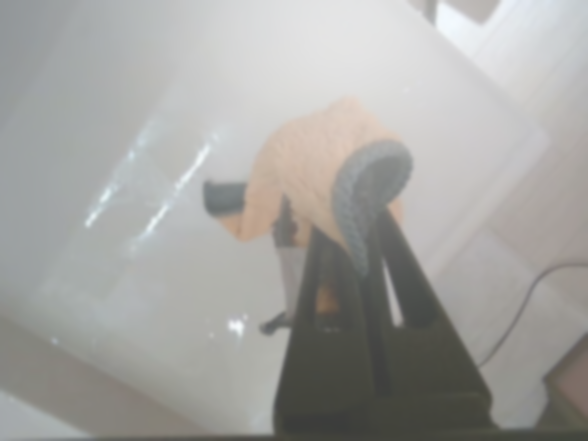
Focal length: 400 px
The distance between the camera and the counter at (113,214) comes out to 31.4 cm.
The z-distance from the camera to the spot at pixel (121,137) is 29.9 cm.
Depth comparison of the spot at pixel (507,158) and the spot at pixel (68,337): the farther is the spot at pixel (68,337).
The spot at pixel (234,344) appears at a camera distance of 33.9 cm.
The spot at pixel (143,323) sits 33.7 cm from the camera.
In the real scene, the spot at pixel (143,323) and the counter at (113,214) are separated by 9.5 cm, point to point.
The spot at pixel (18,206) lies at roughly 31.4 cm from the camera.
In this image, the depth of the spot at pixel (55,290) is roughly 33.1 cm.
